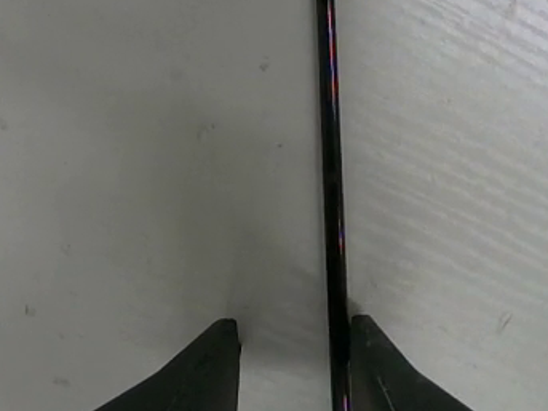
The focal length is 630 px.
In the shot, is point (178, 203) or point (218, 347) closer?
point (218, 347)

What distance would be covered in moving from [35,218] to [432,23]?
0.318 feet

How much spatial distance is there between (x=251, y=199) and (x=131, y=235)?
0.096ft

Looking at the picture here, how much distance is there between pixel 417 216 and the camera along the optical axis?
139 mm

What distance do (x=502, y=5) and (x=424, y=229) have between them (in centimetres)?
4.9

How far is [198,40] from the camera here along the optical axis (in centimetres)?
13.3

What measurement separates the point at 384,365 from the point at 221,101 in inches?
2.55

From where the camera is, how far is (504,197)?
13.7cm

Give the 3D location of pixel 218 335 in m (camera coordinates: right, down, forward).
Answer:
(-0.011, 0.026, 0.128)

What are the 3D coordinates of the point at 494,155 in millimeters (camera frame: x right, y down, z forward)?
(48, -11, 134)

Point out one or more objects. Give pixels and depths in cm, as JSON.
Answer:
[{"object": "chopstick", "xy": [326, 101], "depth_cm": 13.3}]

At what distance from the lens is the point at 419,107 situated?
133mm

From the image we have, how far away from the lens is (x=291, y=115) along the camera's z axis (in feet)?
0.445

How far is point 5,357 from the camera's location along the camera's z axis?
0.160 m

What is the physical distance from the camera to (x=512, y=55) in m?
0.128

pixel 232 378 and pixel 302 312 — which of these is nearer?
pixel 232 378

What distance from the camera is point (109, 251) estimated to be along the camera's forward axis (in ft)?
0.488

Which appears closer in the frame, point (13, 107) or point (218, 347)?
point (218, 347)
